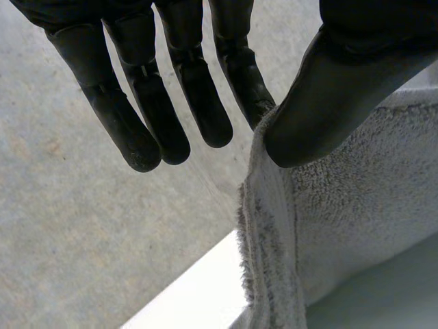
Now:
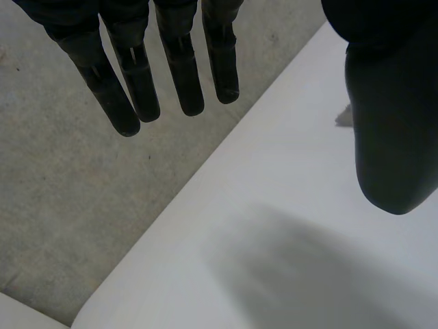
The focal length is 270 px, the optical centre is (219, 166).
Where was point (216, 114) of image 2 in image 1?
[217, 216]
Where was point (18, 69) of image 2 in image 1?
[64, 158]
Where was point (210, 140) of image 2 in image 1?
[207, 240]
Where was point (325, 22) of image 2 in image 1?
hidden
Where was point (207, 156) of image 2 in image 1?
[202, 254]
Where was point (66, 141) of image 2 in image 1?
[83, 222]
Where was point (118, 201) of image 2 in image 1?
[112, 284]
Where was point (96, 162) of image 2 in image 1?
[103, 245]
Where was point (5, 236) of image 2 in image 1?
[0, 302]
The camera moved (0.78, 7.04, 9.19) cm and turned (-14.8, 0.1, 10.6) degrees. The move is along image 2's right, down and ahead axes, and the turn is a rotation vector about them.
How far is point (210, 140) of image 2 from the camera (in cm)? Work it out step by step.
In image 1: (207, 240)
Lens distortion: small
Without the rotation = (207, 240) rotated by (14.8, -0.1, -10.6) degrees = (214, 170)
Disparity in y = 170 - 140 = 30 px
Pixels from centre = 170 - 166 = 4 px
Depth = (focal length * move down - pixels from centre * move ahead) / disparity = (270 * 7.04 - 4 * 9.19) / 30 = (1900.8 - 36.76) / 30 = 1864.04 / 30 = 62.1 cm
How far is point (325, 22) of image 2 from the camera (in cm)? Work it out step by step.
In image 1: hidden, so can't triangulate
Depth ~ 72.0 cm
